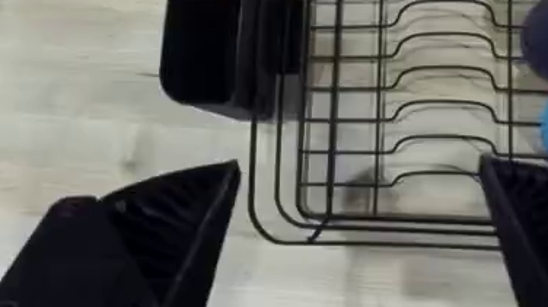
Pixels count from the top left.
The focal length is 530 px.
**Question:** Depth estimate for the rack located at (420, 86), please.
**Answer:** Close to 44.8 cm.

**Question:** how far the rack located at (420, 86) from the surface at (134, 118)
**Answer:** ~25.8 cm

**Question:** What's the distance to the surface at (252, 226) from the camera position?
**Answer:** It's about 46.9 cm away.

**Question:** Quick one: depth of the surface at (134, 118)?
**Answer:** 50.4 cm from the camera.

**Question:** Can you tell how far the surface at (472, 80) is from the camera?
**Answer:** Around 43.8 cm.

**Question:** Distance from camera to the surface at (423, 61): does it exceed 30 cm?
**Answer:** yes

